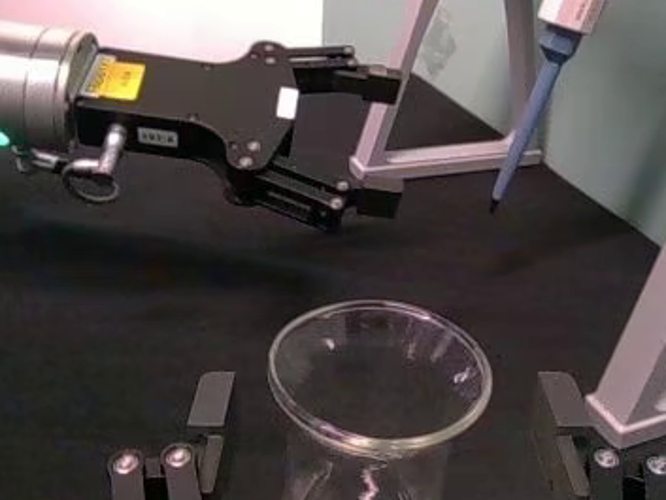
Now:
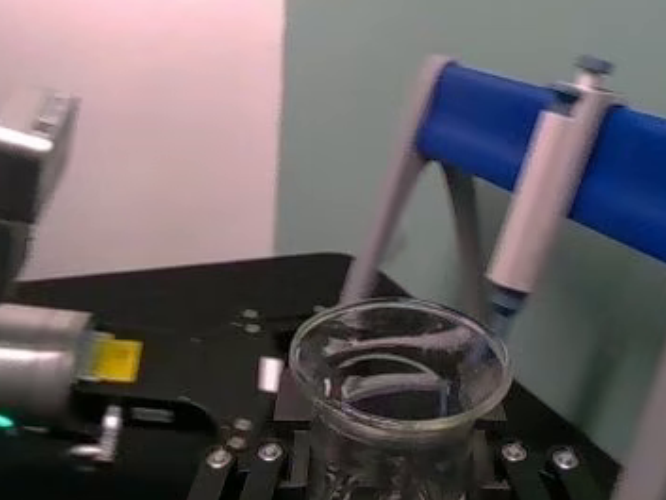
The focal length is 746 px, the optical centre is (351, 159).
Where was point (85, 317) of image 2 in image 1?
[83, 33]
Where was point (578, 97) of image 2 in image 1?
out of view
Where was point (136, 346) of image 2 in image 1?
[140, 68]
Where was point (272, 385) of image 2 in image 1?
[290, 113]
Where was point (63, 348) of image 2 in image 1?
[59, 59]
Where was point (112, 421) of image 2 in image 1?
[114, 138]
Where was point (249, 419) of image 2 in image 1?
[261, 142]
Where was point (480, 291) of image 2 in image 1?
[529, 81]
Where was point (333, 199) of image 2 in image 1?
[378, 10]
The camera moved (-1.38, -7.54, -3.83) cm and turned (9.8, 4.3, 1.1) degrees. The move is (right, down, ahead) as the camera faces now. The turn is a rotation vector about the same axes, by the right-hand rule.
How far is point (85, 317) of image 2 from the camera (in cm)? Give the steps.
Match in image 1: (83, 33)
Lens distortion: small
Corrected for the turn = (83, 33) rotated by (-9.8, -4.3, -1.1) degrees = (21, 166)
Shift in y = 166 - 317 = -151 px
Pixels from centre = 166 - 159 = 7 px
Depth = (focal length * move down - pixels from centre * move ahead) / shift = (746 * (-7.54) - 7 * (-3.83)) / (-151) = (-5624.84 - (-26.81)) / (-151) = -5598.03 / (-151) = 37.1 cm
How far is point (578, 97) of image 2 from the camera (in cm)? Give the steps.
Match in image 1: out of view, so can't triangulate
Depth by eye: about 40.0 cm
